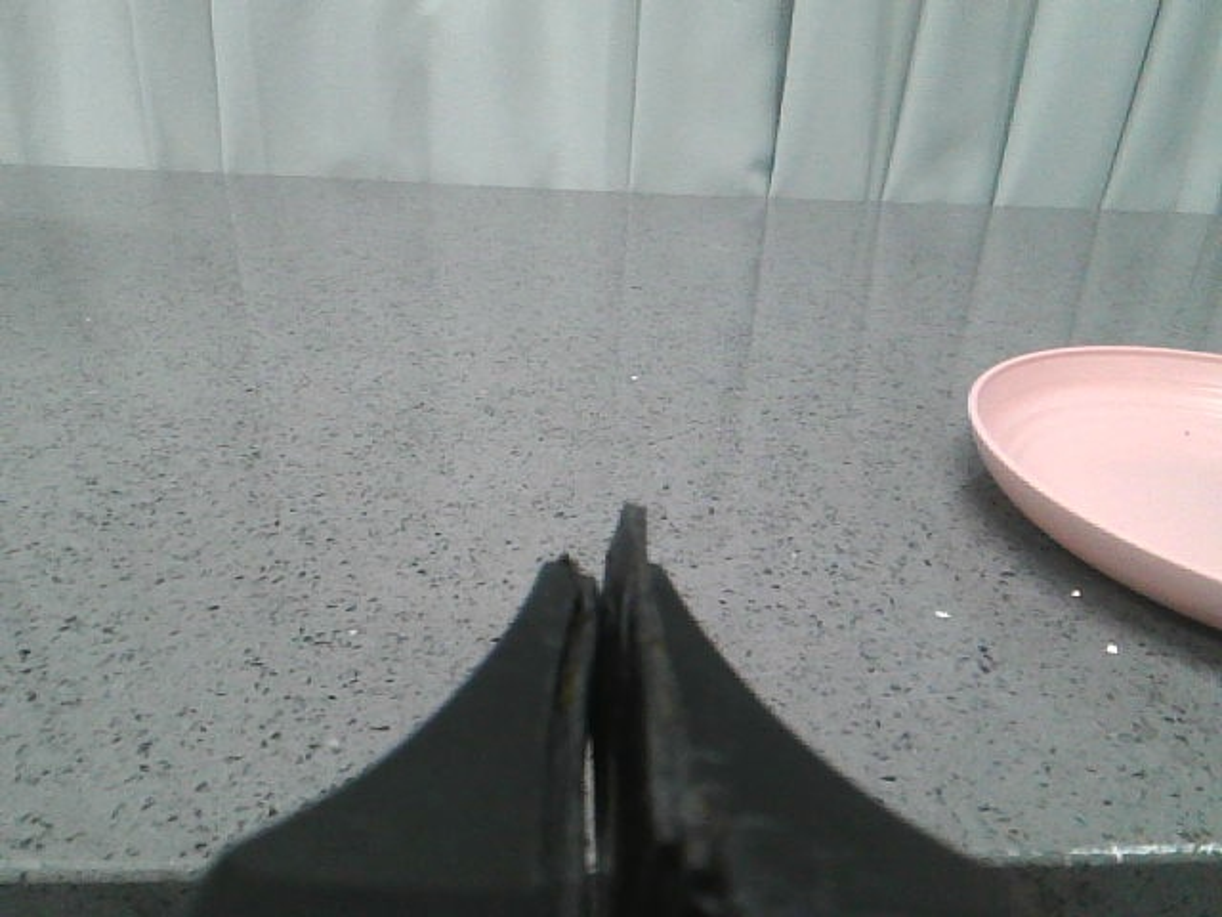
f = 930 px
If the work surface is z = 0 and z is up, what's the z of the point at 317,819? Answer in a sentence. It's 0.104 metres up.
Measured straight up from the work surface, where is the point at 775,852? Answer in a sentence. Its height is 0.106 metres.
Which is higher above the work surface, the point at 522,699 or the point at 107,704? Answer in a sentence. It's the point at 522,699.
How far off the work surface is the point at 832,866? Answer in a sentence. It's 0.106 metres up.
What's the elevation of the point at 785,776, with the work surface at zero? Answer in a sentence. It's 0.101 metres up.
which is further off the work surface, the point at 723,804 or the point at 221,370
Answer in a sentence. The point at 723,804 is higher.
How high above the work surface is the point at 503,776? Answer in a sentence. It's 0.102 metres up.
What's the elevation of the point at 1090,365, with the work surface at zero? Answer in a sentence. Its height is 0.021 metres.
